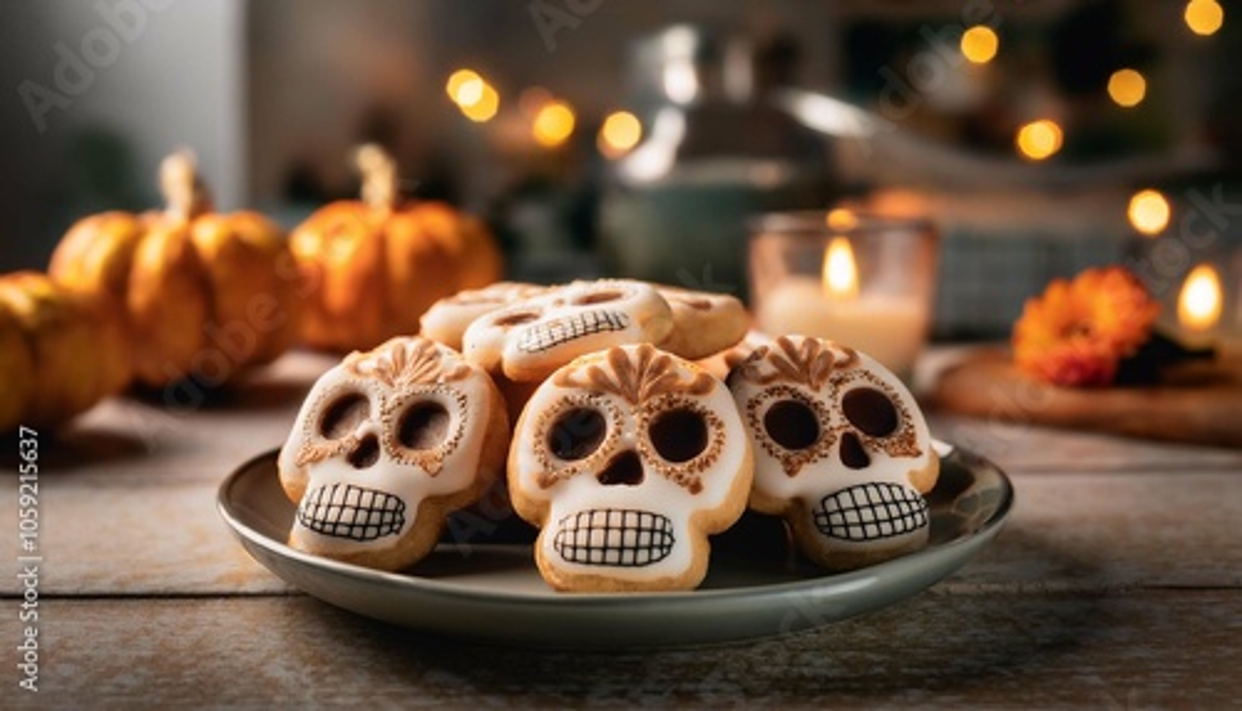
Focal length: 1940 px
1. What's the camera depth reading for the orange pumpkin located at <187, 282> (mm)? Leave out the unit.
916
2. What's the camera depth reading for the sugar skull cookie located at <629, 471> (mm)? Leave out the unit.
565
3. What's the camera depth reading for the lit candle located at <845, 311> (mm)? Leave out the unit.
912
4. What's the camera depth reading for the glass candle holder located at <848, 279> (mm)? Leave out the unit.
911
